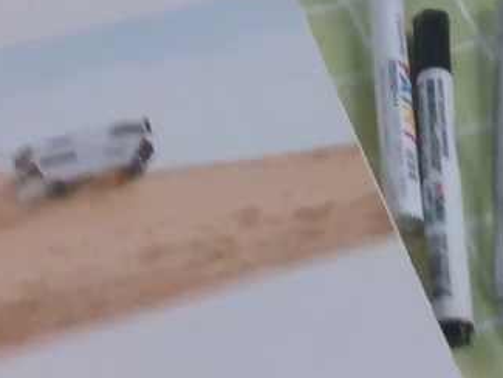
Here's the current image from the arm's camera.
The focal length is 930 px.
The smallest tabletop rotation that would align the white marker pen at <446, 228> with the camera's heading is 6 deg.
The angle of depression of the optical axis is 59 deg.
